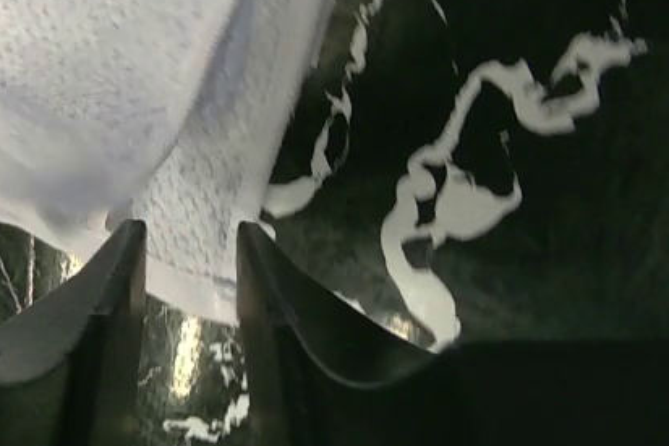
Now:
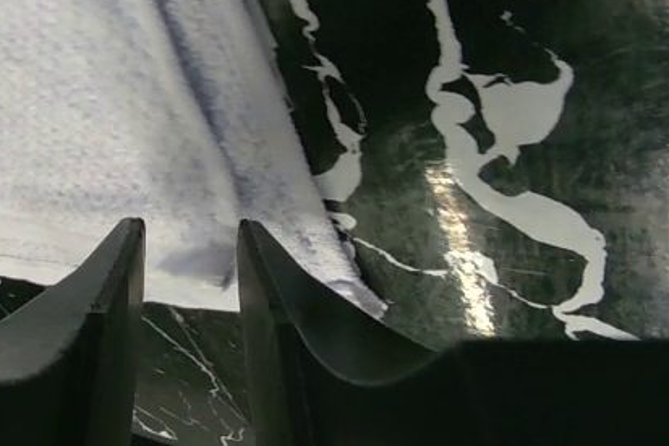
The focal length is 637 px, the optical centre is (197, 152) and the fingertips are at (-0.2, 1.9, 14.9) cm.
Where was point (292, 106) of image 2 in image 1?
[292, 118]
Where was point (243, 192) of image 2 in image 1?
[196, 168]
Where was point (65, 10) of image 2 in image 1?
out of view
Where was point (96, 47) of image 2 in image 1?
out of view
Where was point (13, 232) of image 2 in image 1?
out of view
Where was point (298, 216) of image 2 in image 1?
[232, 210]
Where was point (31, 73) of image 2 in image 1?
out of view
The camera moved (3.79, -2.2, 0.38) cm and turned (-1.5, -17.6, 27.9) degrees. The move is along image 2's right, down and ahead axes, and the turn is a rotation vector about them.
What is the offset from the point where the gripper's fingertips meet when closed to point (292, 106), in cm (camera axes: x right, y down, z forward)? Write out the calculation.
Same point in image 1: (292, 118)
Lens distortion: small
Corrected for the turn = (292, 118) rotated by (1.5, 17.6, -27.9) degrees = (466, 3)
Shift in x = 466 - 292 = 174 px
Pixels from centre = 466 - 197 = 269 px
Depth = (focal length * move right - pixels from centre * move ahead) / shift = (637 * 3.79 - 269 * 0.38) / 174 = (2414.23 - 102.22) / 174 = 2312.01 / 174 = 13.3 cm
Right of the camera = (x - centre x) * depth / focal length = (292 - 197) * 13.3 / 637 = 2.0 cm
Down from the camera = (y - centre y) * depth / focal length = (106 - 152) * 13.3 / 637 = -1.0 cm
From the fingertips = (right, down, depth) - fingertips = (2.0, -1.0, 13.3) - (-0.2, 1.9, 14.9) = (2.2, -2.9, -1.6) cm
Between the fingers? no
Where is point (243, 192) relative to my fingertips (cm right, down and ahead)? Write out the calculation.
Same point in image 1: (196, 168)
Lens distortion: small
Corrected for the turn = (196, 168) rotated by (1.5, 17.6, -27.9) degrees = (394, 102)
Shift in x = 394 - 243 = 151 px
Pixels from centre = 394 - 197 = 197 px
Depth = (focal length * move right - pixels from centre * move ahead) / shift = (637 * 3.79 - 197 * 0.38) / 151 = (2414.23 - 74.86) / 151 = 2339.37 / 151 = 15.5 cm
Right of the camera = (x - centre x) * depth / focal length = (243 - 197) * 15.5 / 637 = 1.1 cm
Down from the camera = (y - centre y) * depth / focal length = (192 - 152) * 15.5 / 637 = 1.0 cm
From the fingertips = (right, down, depth) - fingertips = (1.1, 1.0, 15.5) - (-0.2, 1.9, 14.9) = (1.3, -0.9, 0.6) cm
Between the fingers? maybe
